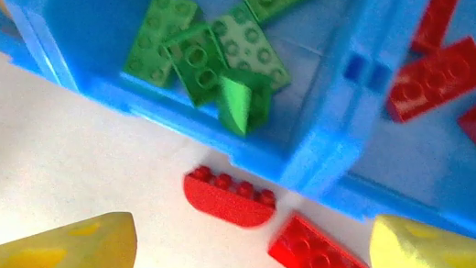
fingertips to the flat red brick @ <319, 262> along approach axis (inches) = 3.7
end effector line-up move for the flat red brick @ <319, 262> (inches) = right 1.7, down 5.0
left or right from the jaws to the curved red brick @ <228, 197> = left
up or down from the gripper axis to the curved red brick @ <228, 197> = down
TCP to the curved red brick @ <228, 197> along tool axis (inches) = 4.3
